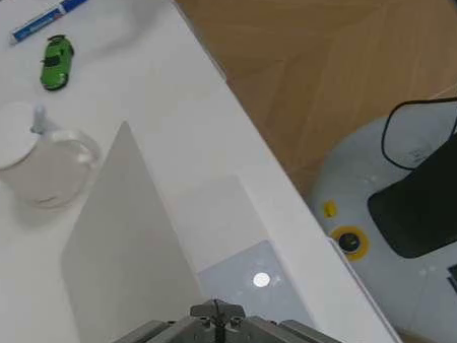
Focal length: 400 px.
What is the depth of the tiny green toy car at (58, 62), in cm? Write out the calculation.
Real size ≈ 4.0 cm
Edges: (43, 60), (70, 65)
Size in pixels = √((70 - 43)² + (65 - 60)²) = 27 px
Distance = focal length · real size / size in pixels = 400 · 4.0 / 27 = 59.3 cm
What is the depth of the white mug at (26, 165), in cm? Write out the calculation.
Real size ≈ 8.3 cm
Edges: (12, 189), (52, 123)
Size in pixels = √((52 - 12)² + (189 - 123)²) = 77 px
Distance = focal length · real size / size in pixels = 400 · 8.3 / 77 = 43.1 cm
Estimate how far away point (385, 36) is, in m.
1.337
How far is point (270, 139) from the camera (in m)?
1.291
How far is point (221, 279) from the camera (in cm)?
38.7
